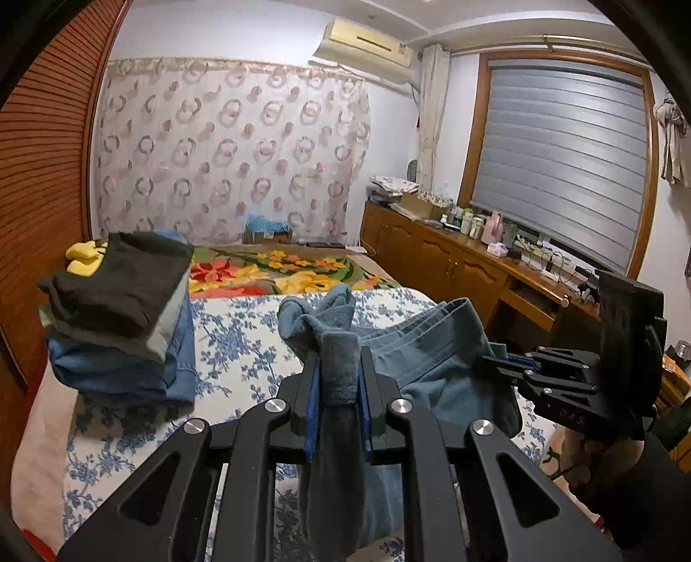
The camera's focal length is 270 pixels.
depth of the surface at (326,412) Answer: Maybe 100 millimeters.
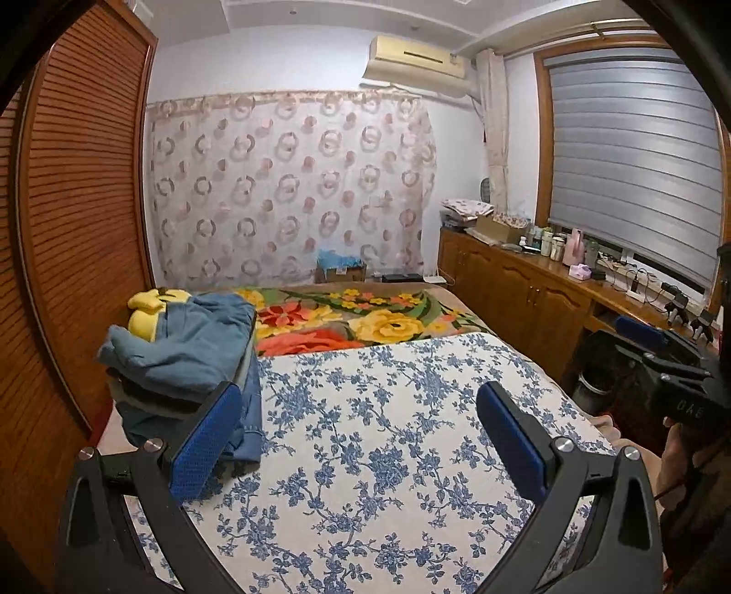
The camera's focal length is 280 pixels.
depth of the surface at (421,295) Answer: Maybe 1524 millimeters.
